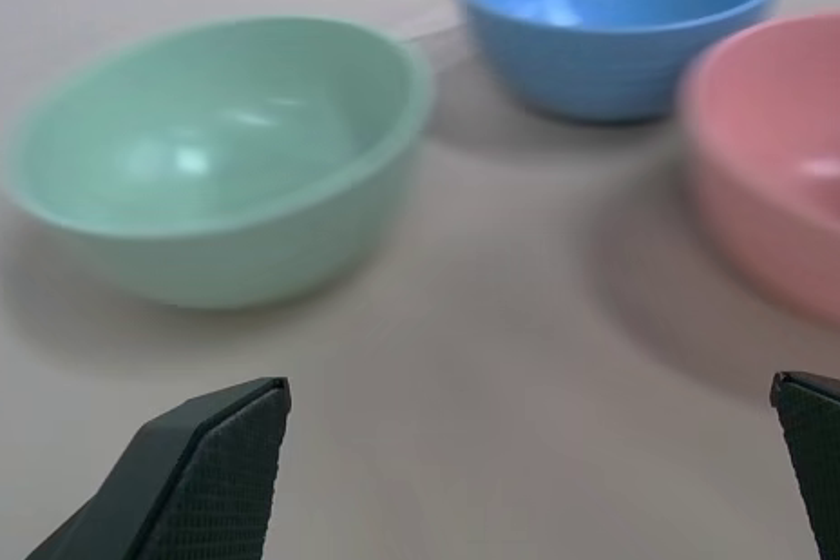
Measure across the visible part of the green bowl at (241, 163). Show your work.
Real size ≈ 12.6 cm
Edge pixels: (5, 174), (414, 156)
Size in pixels = √((414 - 5)² + (174 - 156)²) = 409 px
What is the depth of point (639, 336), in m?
0.223
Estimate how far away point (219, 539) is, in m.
0.075
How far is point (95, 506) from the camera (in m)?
0.065
